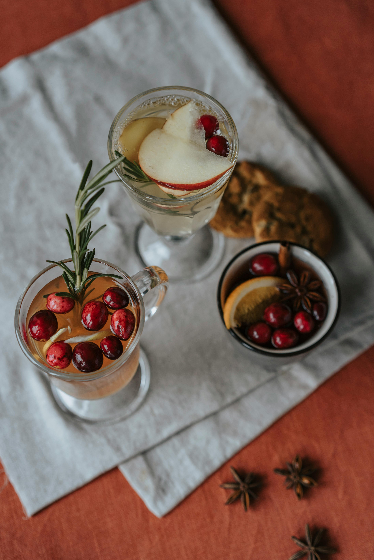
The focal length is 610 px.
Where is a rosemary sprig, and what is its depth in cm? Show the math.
Position in the image: (84, 232)
Edges: (72, 297), (91, 160)
Span in the image = sqrt((91 - 72)**2 + (297 - 160)**2) = 138 px
Physical span ~ 8.1 cm
Depth = focal length * physical span / span in the image = 610 * 8.1 / 138 = 35.8 cm
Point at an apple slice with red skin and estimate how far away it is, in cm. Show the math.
Position in the image: (180, 154)
Edges: (165, 122), (201, 188)
Span in the image = sqrt((201 - 165)**2 + (188 - 122)**2) = 75 px
Physical span ~ 4.7 cm
Depth = focal length * physical span / span in the image = 610 * 4.7 / 75 = 38.2 cm
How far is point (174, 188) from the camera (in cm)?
37.7
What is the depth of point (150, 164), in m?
0.38
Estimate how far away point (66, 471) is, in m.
0.43
